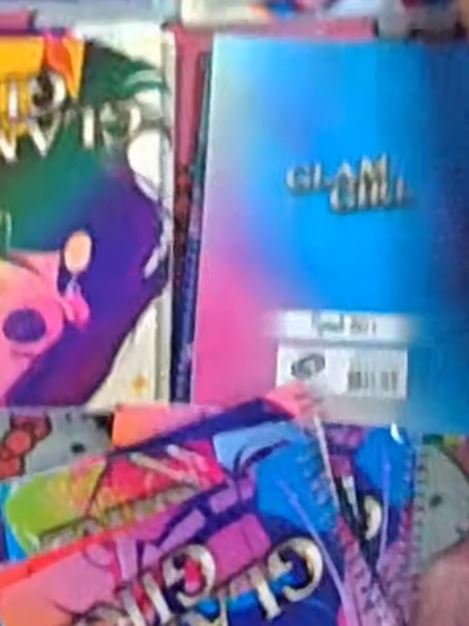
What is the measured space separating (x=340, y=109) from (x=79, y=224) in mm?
145

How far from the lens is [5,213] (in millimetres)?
552

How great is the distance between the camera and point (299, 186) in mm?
546

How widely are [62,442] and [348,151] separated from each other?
0.208 meters

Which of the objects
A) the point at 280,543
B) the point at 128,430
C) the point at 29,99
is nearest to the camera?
the point at 280,543

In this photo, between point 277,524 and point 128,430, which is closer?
point 277,524

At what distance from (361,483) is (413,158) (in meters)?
0.166

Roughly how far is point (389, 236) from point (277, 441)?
0.131 m

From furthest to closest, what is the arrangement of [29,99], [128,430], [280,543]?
[29,99] → [128,430] → [280,543]

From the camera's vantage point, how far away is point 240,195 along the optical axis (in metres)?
0.545

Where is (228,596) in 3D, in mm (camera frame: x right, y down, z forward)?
(-2, 117, 427)

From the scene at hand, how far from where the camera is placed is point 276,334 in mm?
533

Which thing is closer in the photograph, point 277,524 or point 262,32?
point 277,524

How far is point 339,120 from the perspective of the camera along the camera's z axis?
21.58 inches

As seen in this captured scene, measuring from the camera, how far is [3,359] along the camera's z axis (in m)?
0.537

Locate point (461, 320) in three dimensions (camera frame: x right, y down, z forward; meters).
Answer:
(0.111, 0.004, 0.527)

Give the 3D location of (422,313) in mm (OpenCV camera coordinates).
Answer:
(92, 1, 529)

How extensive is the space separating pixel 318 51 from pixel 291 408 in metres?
0.195

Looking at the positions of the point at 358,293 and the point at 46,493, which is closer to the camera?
the point at 46,493

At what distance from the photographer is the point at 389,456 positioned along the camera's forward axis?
19.67 inches

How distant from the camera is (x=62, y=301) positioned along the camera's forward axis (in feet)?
1.771

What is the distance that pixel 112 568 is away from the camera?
431 mm

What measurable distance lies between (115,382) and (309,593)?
0.528 ft
